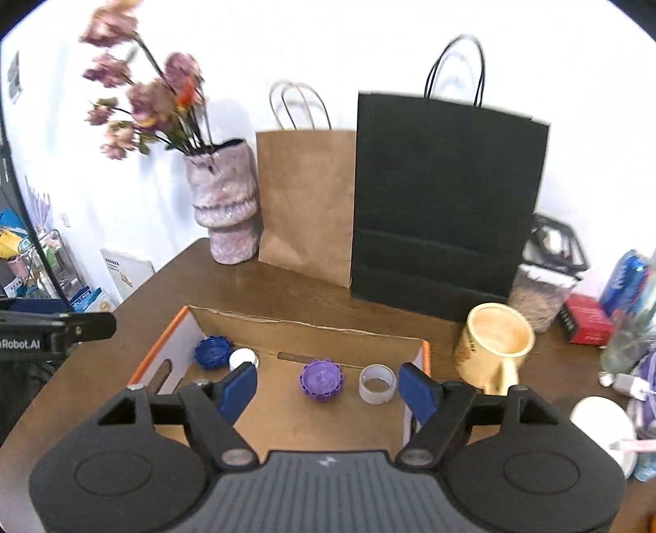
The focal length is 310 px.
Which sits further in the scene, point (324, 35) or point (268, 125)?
point (268, 125)

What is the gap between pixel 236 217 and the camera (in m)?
0.538

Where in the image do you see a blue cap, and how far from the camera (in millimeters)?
(212, 353), 401 millimeters

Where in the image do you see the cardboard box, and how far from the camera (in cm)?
(312, 328), 37.6 cm

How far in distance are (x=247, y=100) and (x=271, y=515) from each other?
61.7 cm

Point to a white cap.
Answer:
(243,359)

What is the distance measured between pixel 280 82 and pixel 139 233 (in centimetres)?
73.2

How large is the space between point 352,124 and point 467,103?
0.191 m

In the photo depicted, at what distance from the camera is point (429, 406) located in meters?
0.099

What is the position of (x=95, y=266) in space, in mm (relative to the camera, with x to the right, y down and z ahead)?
(-1193, -152, 1216)

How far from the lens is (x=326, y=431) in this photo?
12.98 inches

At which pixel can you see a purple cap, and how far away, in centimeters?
[322, 379], 36.1 centimeters

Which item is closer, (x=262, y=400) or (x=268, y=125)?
(x=262, y=400)

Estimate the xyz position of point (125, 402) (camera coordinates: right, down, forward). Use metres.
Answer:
(-0.062, 0.032, 0.073)

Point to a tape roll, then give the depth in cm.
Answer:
(377,383), 37.3 cm

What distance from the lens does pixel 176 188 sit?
69.0 centimetres

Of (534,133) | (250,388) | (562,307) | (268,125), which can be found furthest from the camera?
(268,125)

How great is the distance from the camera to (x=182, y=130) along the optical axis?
426mm

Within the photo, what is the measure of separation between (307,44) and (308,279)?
0.427 m

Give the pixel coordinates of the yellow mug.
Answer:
(496,349)

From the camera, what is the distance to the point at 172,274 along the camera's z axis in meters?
0.592

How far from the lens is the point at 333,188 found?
1.521 feet

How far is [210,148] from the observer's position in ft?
1.550
